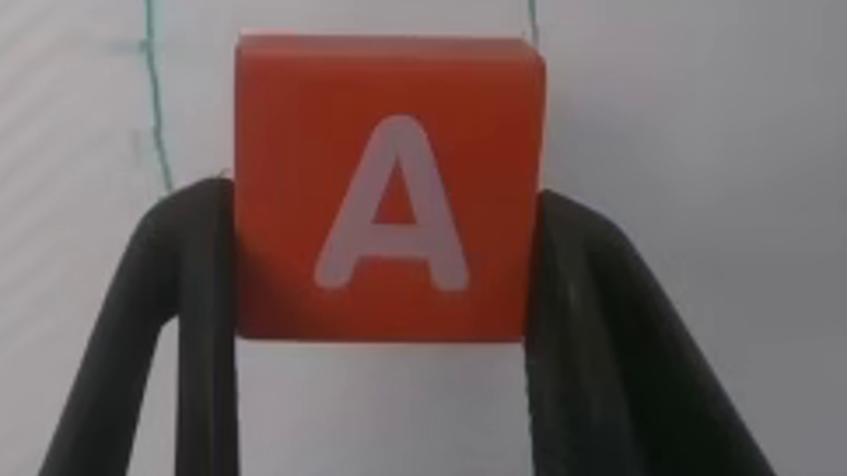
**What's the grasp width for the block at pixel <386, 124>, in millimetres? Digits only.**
30

